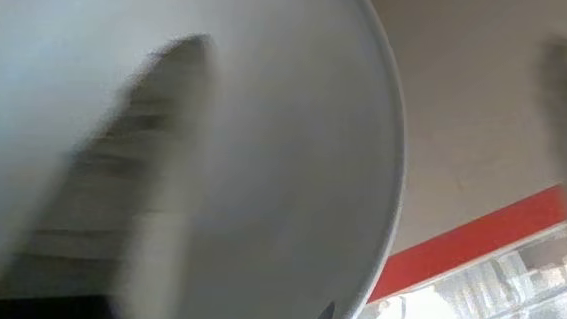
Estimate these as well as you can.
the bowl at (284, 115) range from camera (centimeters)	16.9
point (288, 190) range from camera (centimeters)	16.7
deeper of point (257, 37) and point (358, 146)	point (257, 37)
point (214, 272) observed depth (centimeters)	16.9
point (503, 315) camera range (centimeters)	36.2
